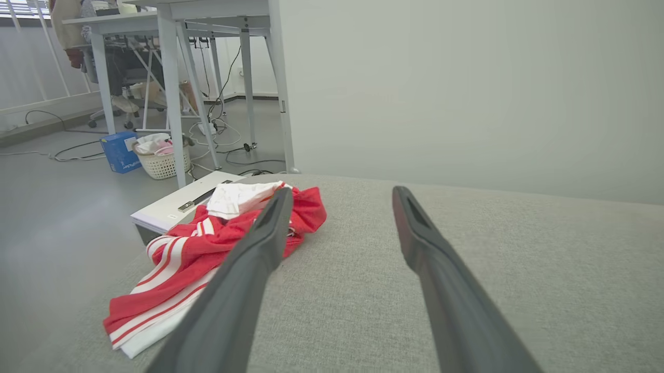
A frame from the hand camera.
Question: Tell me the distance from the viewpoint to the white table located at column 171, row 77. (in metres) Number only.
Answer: 0.921

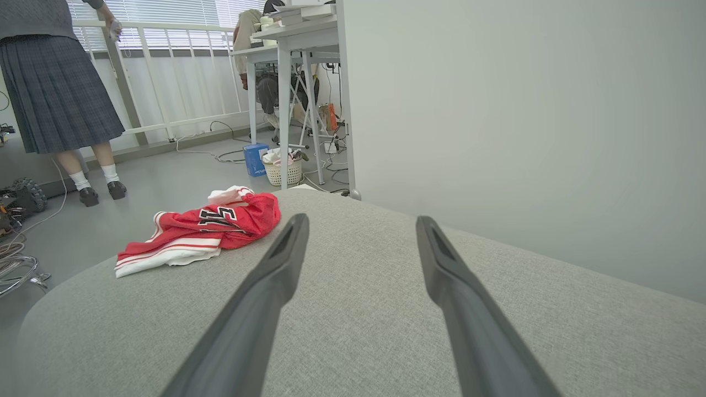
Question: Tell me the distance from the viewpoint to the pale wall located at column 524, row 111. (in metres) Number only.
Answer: 0.479

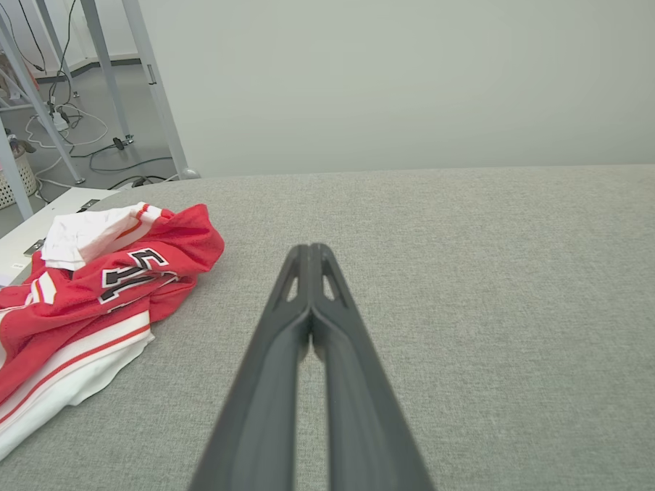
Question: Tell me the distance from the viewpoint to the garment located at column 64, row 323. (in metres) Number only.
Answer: 0.208

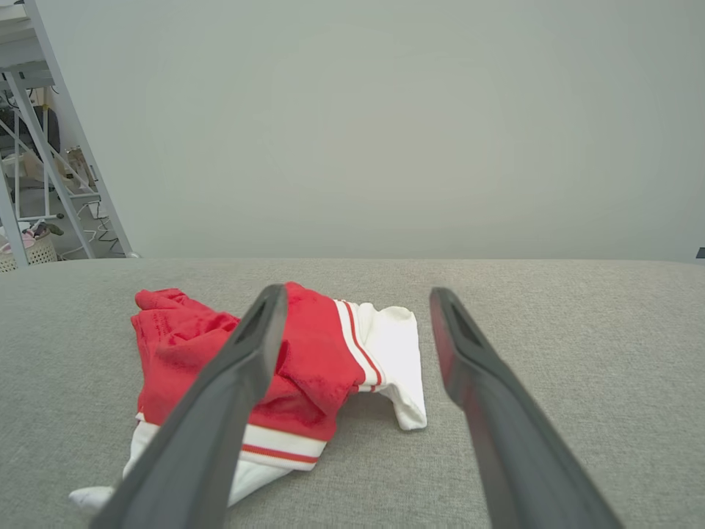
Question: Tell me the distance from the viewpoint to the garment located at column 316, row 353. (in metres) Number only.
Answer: 0.213

